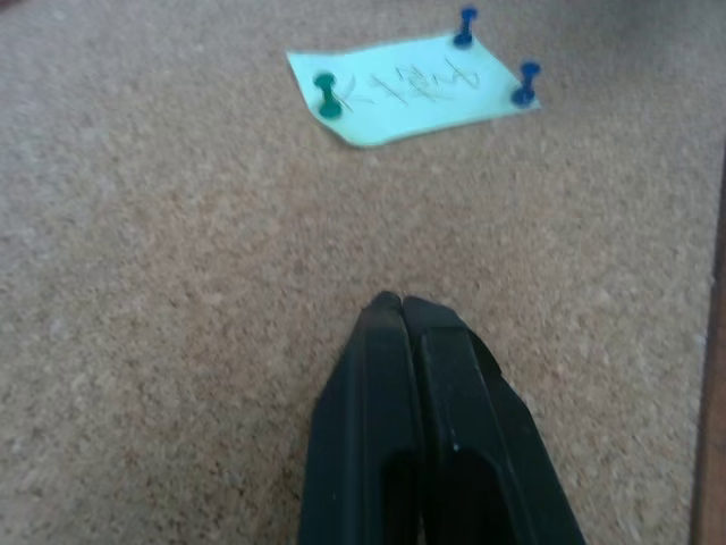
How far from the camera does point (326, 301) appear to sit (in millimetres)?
106

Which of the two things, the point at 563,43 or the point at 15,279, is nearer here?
the point at 15,279

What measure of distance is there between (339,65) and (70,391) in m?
0.130

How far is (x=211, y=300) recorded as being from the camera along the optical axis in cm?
10.5

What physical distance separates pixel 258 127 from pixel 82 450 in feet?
0.323

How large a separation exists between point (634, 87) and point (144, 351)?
18.1 cm

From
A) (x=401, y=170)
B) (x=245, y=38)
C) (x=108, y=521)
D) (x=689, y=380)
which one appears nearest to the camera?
(x=108, y=521)

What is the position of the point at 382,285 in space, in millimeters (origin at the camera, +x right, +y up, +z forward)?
(5, -3, 109)

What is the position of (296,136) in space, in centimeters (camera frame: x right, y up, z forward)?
(-2.1, 4.2, 13.7)

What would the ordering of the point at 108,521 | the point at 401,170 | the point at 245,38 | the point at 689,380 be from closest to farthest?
1. the point at 108,521
2. the point at 689,380
3. the point at 401,170
4. the point at 245,38

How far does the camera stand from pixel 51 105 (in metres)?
0.140

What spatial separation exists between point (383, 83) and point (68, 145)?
10.1 centimetres

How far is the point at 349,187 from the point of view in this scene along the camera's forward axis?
12.7 centimetres

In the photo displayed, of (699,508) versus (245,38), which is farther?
(245,38)

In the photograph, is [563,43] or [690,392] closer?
[690,392]

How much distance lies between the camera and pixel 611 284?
0.113m

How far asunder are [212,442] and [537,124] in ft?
0.439

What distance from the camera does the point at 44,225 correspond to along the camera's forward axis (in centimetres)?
11.5

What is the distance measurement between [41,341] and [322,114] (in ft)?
0.324

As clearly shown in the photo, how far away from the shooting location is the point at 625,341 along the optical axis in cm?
10.4

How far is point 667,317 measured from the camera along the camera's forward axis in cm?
10.9

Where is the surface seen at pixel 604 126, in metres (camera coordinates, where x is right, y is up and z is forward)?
(0.080, 0.050, 0.148)

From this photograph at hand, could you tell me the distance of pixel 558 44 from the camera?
0.570 feet
